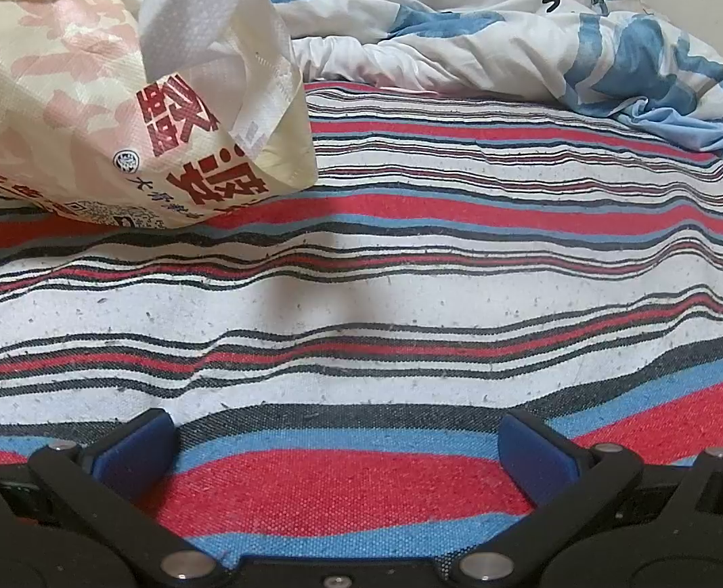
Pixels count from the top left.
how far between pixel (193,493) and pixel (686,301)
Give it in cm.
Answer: 19.2 cm
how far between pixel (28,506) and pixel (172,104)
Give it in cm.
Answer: 13.2 cm
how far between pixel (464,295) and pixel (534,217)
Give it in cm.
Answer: 10.4 cm
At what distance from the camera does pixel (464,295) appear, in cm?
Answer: 18.0 cm
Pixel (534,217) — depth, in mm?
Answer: 257 mm
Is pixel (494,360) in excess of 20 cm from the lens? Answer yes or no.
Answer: no
